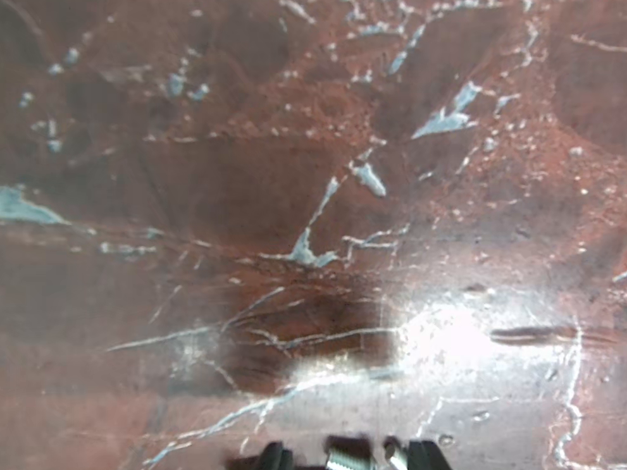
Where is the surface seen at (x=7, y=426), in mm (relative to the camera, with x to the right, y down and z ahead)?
(-75, 44, 114)

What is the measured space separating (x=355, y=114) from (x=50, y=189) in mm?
67

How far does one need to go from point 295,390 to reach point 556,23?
0.333 ft

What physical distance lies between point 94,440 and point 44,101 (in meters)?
0.08

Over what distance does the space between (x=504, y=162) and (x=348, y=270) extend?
0.04 metres

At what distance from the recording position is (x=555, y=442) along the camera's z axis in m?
0.12

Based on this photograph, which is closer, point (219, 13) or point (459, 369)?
point (219, 13)

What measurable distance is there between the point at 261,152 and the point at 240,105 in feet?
0.03

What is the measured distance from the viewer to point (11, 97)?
0.09 metres

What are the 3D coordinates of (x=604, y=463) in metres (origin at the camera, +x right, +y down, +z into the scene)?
(0.088, 0.064, 0.123)

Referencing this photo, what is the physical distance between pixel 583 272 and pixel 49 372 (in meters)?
0.13

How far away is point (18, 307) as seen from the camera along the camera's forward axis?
10.4 centimetres

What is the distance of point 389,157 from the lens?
9.4 cm

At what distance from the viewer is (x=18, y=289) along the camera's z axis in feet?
0.34

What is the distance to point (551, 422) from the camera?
0.387ft

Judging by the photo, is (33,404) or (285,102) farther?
(33,404)

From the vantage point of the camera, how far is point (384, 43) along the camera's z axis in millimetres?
87

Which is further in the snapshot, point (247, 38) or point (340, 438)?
point (340, 438)

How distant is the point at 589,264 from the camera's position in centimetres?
10.3

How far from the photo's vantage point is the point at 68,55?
87mm

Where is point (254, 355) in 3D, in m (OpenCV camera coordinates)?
(-0.014, 0.028, 0.109)
